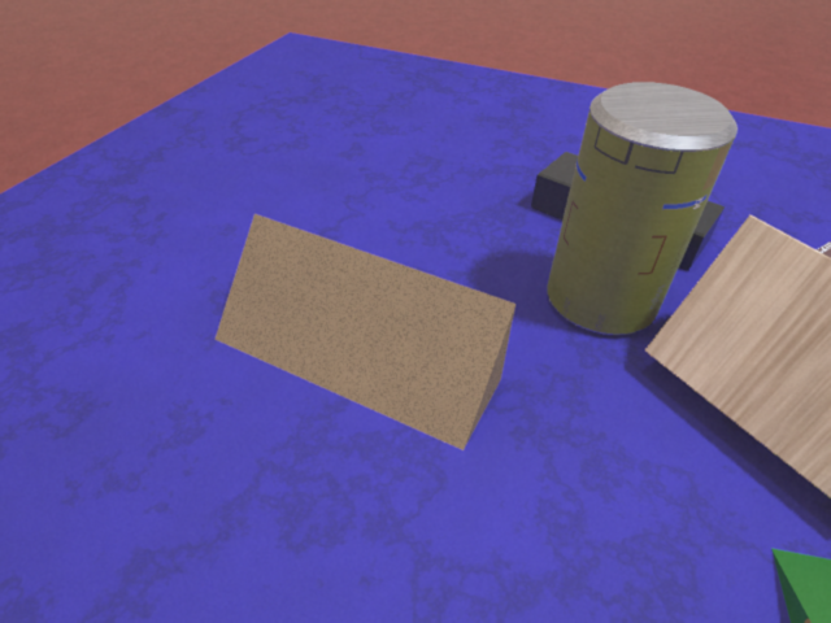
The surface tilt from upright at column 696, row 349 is 31 deg.
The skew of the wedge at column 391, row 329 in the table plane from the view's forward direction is 64 deg.
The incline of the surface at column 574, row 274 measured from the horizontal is 90 deg.
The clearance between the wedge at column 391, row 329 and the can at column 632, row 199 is 60mm.
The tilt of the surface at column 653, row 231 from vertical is 0 deg.
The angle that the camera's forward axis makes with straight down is 46 deg.
